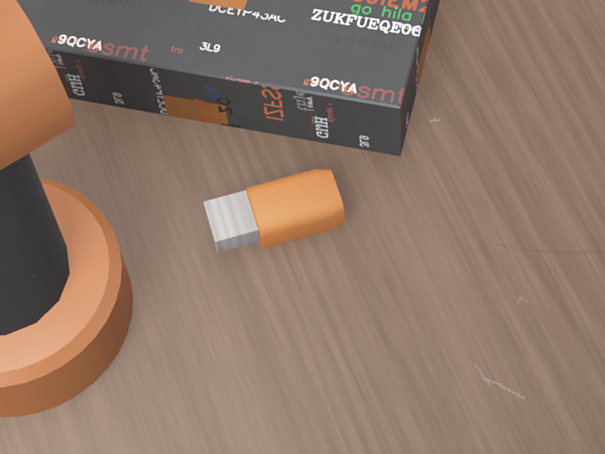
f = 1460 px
The distance from the camera to the plug @ (276, 211) is fifty-seven centimetres.
The range from the camera to point (401, 0) is sixty centimetres.
As far as I can tell, point (169, 93) is sixty centimetres from the camera.
